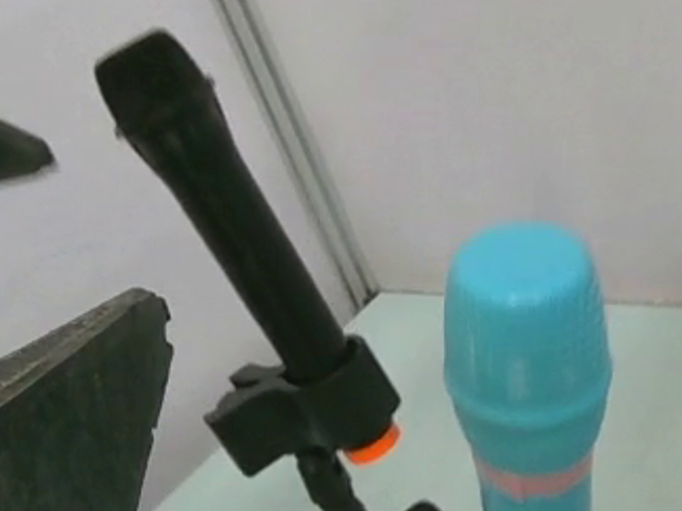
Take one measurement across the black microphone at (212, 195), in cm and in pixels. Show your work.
True size ≈ 18.5 cm
Opposite edges: (131, 42), (310, 380)
Size in the image = sqrt((310 - 131)^2 + (380 - 42)^2) = 382 px
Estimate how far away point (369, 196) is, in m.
1.04
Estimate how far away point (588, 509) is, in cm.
27.1
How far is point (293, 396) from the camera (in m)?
0.46
